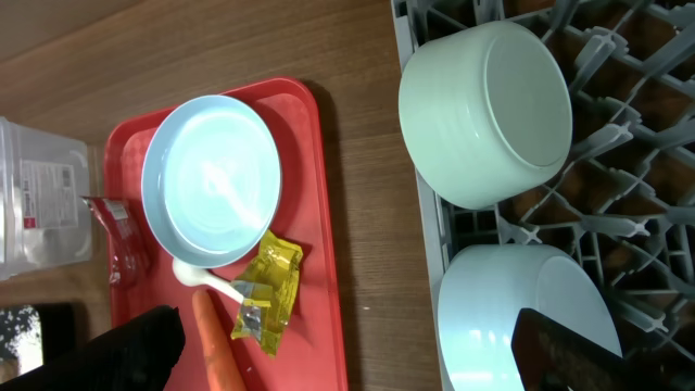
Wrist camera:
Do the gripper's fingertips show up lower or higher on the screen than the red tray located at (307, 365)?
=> higher
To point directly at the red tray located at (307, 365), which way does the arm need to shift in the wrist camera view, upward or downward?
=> down
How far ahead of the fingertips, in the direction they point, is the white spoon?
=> approx. 243 millimetres
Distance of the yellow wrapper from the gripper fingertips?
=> approx. 262 millimetres
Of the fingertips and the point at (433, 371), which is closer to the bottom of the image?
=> the point at (433, 371)
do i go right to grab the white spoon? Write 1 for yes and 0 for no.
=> 0
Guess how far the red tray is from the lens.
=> approx. 346 millimetres
